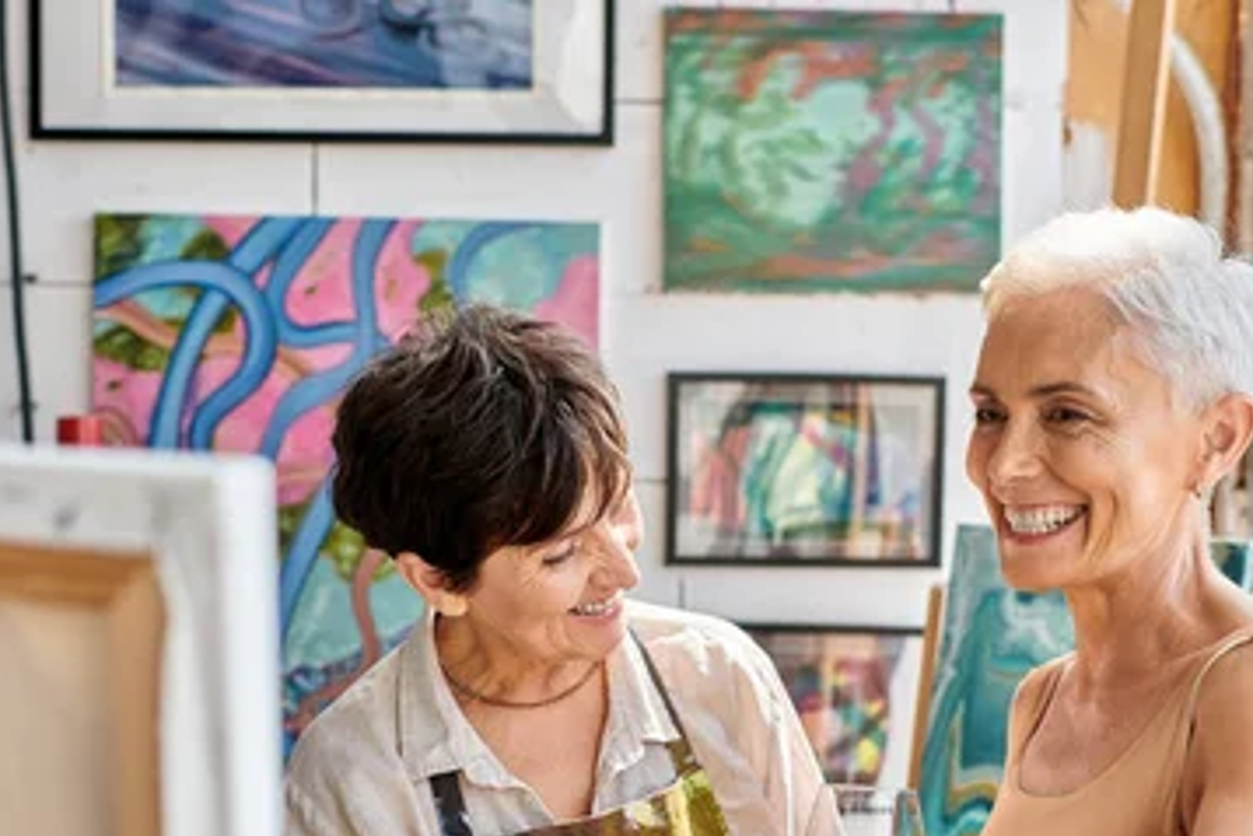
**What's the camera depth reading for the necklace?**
2.30 metres

